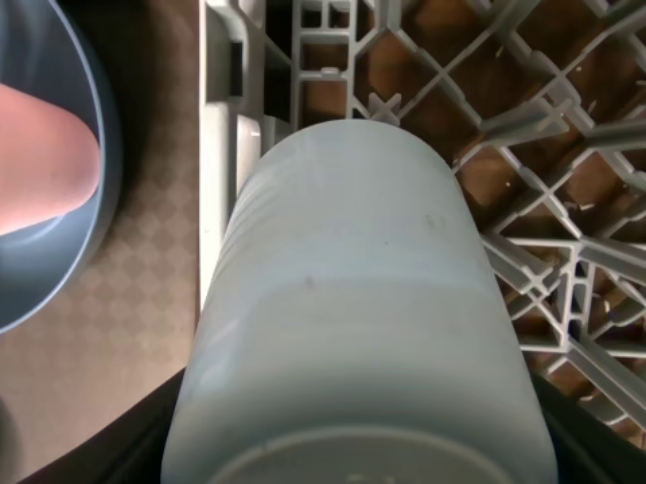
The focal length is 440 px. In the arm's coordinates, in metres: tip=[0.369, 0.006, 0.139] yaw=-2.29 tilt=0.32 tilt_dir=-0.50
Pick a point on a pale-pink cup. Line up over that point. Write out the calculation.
Pale-pink cup: pixel (4, 148)
Spot straight below the gripper: (360, 273)
Error right in the picture ≈ -0.129 m
Error up in the picture ≈ 0.060 m
Picture right, in the arm's axes = (cos(yaw), sin(yaw)) = (cos(-2.29), sin(-2.29)) = (-0.659, -0.752)
Picture up, in the arm's axes = (-sin(yaw), cos(yaw)) = (0.752, -0.659)
Move = error right × picture right + error up × picture up = -0.129 × (-0.659, -0.752) + 0.060 × (0.752, -0.659) = (0.130, 0.057) m
Target = tip + move = (0.369, 0.006) + (0.130, 0.057) = (0.499, 0.063) m
Distance to move = √(0.130² + 0.057²) = 0.142 m
Lined up to begin with (within 0.02 m)? 0.142 ≥ 0.02, so no
